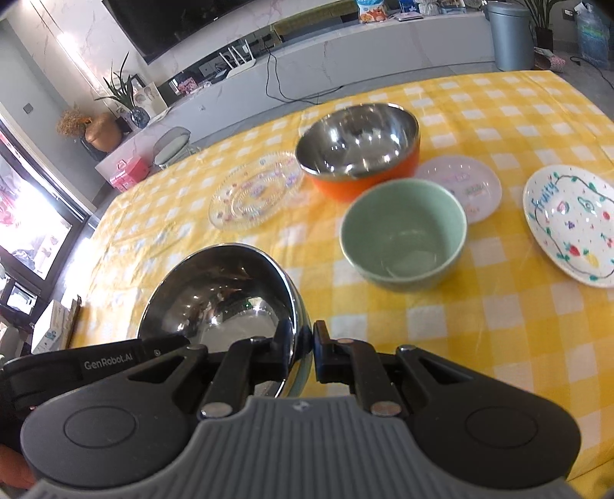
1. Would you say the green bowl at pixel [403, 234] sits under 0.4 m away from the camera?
yes
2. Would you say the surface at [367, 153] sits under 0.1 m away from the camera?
no
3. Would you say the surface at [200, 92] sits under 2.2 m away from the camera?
yes
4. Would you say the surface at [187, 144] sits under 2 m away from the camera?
yes
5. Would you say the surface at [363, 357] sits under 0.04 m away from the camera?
no
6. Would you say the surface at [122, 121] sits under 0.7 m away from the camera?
no
